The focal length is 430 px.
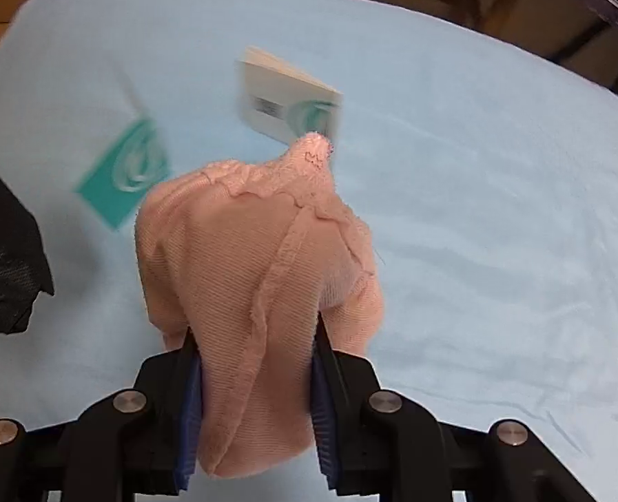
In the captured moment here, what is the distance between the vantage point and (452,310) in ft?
0.982

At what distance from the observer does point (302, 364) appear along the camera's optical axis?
10.4 cm

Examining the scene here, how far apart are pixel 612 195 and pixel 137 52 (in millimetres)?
488

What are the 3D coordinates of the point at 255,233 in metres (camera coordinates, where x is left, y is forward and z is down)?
(0.013, 0.105, -0.004)

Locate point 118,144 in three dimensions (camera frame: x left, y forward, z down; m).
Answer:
(0.105, 0.213, -0.059)

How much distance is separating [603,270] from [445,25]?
0.294m

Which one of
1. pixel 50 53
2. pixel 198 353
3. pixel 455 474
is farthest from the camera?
pixel 50 53

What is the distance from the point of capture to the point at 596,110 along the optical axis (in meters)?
0.392

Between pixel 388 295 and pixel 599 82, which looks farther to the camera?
pixel 599 82

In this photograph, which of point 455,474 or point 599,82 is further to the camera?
point 599,82

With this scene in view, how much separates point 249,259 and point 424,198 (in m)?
0.246

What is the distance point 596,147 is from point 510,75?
0.125 m

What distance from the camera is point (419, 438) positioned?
0.069 meters

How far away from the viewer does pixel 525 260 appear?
1.049 ft

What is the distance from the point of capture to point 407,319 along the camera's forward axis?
29.3cm

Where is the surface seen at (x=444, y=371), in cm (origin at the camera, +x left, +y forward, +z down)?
(-9.9, 28.6, 8.7)

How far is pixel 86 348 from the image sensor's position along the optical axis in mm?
257

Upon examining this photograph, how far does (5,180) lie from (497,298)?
0.405 m

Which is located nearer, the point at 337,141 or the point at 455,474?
the point at 455,474

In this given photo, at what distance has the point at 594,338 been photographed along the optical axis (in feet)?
1.016

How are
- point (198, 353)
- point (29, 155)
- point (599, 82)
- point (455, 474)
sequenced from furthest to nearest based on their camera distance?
point (599, 82), point (29, 155), point (198, 353), point (455, 474)

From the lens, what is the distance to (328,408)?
0.084m
